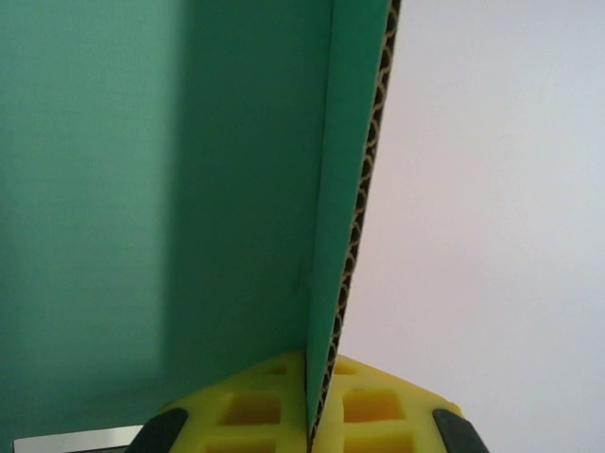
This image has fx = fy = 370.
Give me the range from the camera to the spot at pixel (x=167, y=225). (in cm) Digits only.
8.0
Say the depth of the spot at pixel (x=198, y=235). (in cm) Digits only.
8.2
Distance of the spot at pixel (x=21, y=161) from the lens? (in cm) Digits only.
7.0
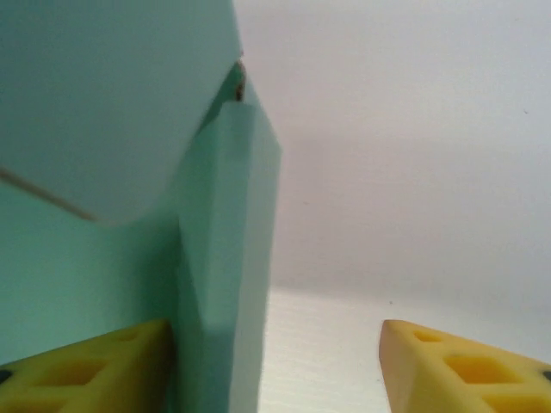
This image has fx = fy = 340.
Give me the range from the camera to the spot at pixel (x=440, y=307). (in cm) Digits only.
18.7
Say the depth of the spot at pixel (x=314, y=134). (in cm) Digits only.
23.1
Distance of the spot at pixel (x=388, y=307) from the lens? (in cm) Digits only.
19.0
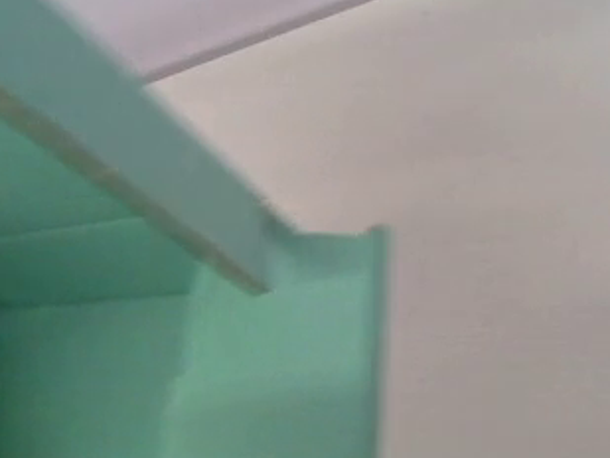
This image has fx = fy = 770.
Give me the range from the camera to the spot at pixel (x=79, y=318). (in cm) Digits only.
24.0
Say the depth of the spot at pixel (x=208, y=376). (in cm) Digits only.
15.8
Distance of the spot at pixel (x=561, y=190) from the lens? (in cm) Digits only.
33.0
